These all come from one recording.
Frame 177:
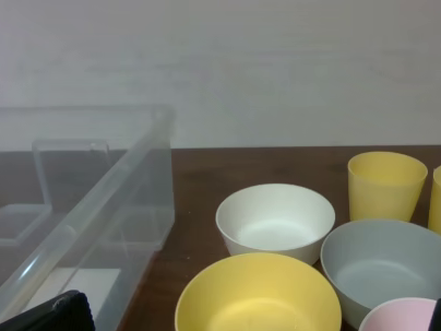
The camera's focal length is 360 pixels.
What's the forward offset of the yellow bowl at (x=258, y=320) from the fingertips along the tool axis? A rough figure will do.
154 mm
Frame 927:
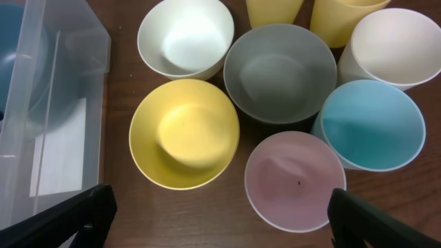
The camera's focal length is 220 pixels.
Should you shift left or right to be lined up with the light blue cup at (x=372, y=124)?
right
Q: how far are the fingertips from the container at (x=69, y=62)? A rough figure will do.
235 mm
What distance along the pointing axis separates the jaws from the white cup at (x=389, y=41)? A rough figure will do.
172 mm
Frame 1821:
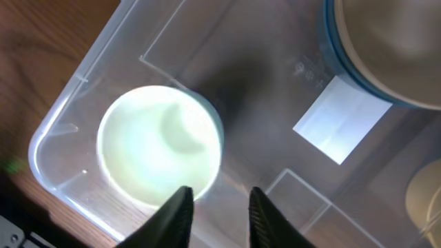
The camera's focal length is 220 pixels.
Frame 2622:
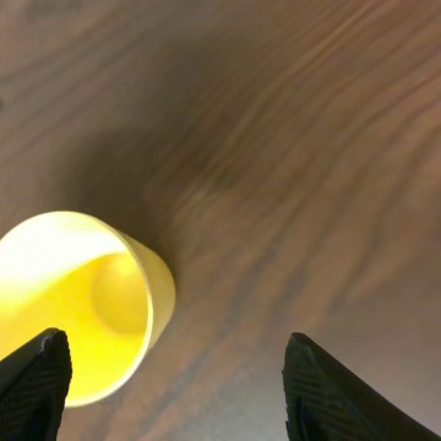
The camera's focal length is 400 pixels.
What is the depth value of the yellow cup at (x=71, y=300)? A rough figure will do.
219 mm
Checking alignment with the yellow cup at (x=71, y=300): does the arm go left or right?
left
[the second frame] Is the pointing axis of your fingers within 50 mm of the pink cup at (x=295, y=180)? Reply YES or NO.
NO
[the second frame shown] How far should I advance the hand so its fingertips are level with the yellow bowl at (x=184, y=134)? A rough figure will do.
175 mm
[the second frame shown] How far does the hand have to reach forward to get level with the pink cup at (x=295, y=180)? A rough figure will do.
127 mm
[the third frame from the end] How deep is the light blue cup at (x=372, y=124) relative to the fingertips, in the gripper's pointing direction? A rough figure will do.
134 mm
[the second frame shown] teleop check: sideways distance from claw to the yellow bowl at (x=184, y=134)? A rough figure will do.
43 mm to the left
